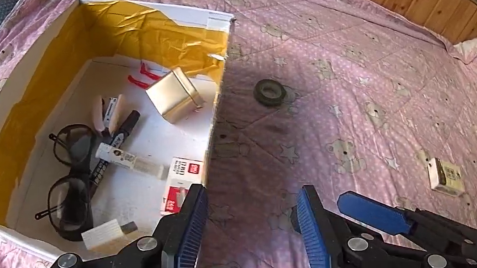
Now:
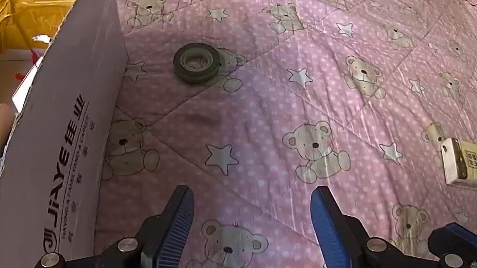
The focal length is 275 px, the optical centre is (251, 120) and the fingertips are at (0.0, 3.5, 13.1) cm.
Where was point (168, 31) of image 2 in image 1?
[247, 68]
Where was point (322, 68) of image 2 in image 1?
[348, 106]
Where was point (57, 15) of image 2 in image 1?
[180, 40]
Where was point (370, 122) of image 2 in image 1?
[379, 143]
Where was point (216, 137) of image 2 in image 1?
[285, 141]
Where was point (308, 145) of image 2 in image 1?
[340, 152]
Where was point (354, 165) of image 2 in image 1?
[369, 167]
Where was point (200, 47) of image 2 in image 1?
[272, 82]
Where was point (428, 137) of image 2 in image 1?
[419, 157]
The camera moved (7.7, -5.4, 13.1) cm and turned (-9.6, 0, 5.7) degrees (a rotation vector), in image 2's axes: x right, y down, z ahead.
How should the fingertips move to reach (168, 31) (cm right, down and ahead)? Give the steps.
Same point in image 1: (247, 68)
Lens distortion: too large to triangulate
Depth: about 29.5 cm
Right of the camera: about -9.6 cm
Down from the camera: about -10.3 cm
From the fingertips = (right, down, depth) - fingertips = (-9.6, -10.3, 29.5) - (0.0, 3.5, 13.1) = (-9.6, -13.8, 16.4) cm
If I closed now, would that point be between the fingertips? no
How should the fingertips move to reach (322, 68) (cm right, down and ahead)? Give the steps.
Same point in image 1: (348, 106)
Lens distortion: too large to triangulate
Depth: about 30.6 cm
Right of the camera: about 8.2 cm
Down from the camera: about -6.0 cm
From the fingertips = (right, down, depth) - fingertips = (8.2, -6.0, 30.6) - (0.0, 3.5, 13.1) = (8.2, -9.5, 17.5) cm
If I closed now, would that point be between the fingertips? no
